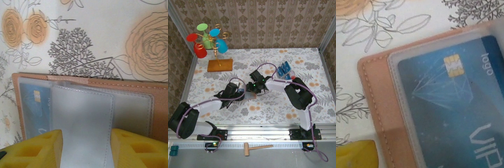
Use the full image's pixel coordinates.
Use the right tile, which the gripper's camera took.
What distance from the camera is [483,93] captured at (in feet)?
0.430

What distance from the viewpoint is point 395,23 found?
14.3cm

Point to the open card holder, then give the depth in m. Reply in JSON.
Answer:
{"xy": [374, 110], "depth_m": 0.136}

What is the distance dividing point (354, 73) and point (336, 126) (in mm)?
28

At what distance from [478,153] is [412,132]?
0.116 ft

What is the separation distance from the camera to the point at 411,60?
13.7cm

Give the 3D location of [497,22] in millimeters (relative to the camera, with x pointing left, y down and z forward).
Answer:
(-45, -35, 137)

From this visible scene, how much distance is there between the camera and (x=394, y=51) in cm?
14.0

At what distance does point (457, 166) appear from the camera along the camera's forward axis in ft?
0.424

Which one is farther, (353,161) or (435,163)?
(435,163)

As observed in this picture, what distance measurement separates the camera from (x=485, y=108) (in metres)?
0.131

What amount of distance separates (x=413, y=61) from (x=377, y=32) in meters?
0.027

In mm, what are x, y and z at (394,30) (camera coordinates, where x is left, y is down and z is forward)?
(14, -30, 142)

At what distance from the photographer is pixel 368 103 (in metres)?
0.137

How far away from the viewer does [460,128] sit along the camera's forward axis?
0.131 m

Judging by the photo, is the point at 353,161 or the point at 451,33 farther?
the point at 451,33
